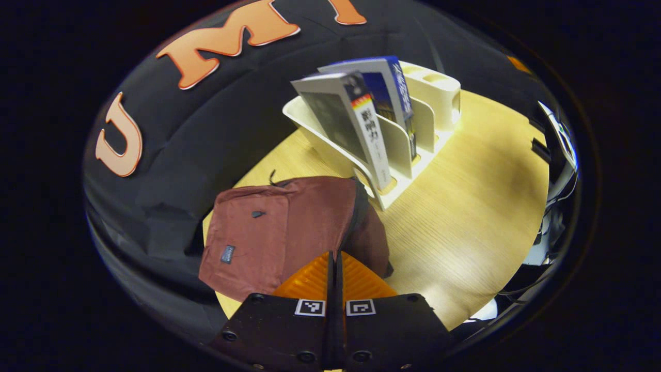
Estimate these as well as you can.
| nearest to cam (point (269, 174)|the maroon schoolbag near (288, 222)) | the maroon schoolbag near (288, 222) |
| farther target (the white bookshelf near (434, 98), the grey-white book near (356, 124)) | the white bookshelf |
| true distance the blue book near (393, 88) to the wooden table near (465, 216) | 26.2 centimeters |
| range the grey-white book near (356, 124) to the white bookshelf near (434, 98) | 24.8 centimeters |
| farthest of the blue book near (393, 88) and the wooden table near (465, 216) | the wooden table |
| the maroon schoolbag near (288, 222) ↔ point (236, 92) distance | 42.0 centimeters |
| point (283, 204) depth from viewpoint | 32.9 centimeters |
